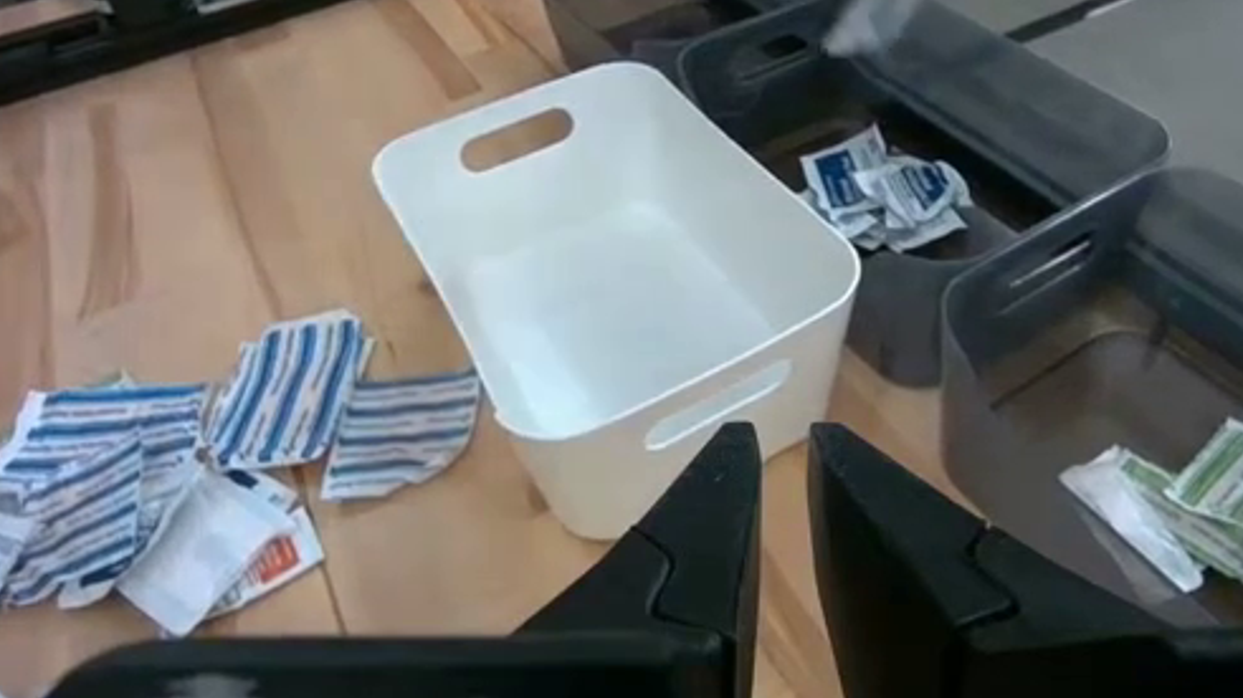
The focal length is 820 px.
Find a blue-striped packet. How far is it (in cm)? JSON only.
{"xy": [408, 421], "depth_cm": 35.6}
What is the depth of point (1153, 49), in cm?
218.5
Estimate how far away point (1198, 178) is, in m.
0.309
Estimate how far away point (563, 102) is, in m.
0.391
